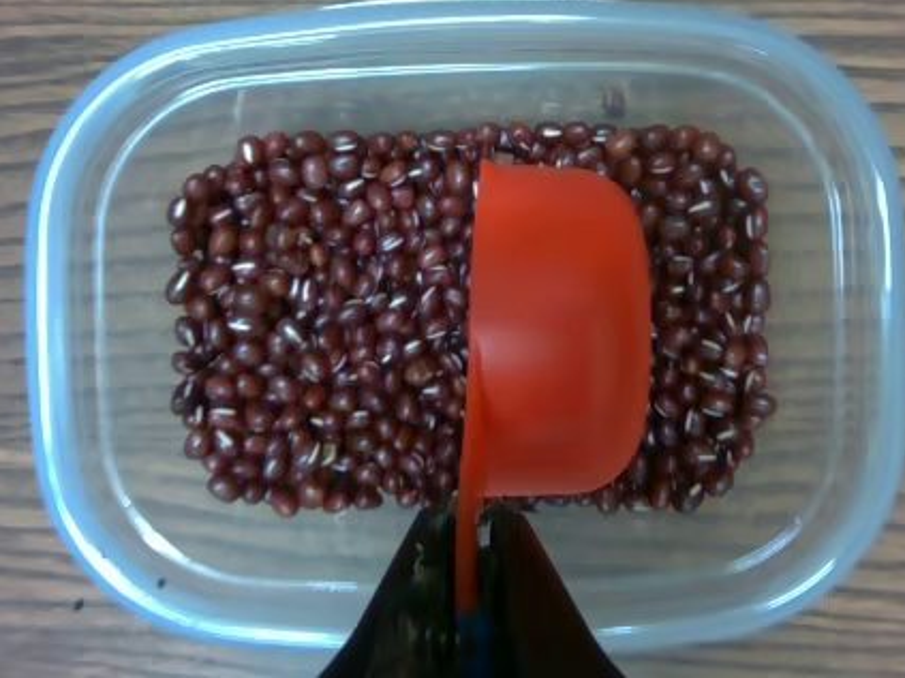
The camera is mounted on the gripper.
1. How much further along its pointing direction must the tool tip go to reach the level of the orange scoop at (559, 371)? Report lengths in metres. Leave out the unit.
0.017
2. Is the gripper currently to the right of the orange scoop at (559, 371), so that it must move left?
no
